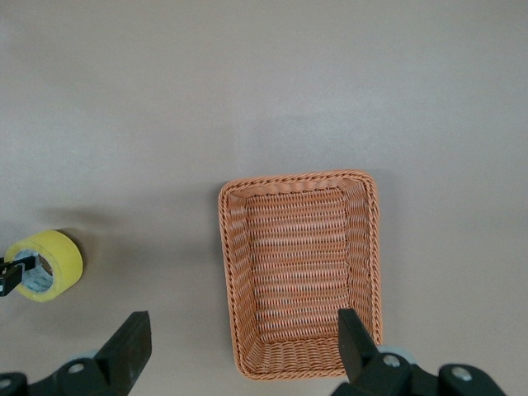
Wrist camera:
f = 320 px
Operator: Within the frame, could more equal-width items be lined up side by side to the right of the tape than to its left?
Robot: Yes
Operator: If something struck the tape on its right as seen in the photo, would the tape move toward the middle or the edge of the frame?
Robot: The edge
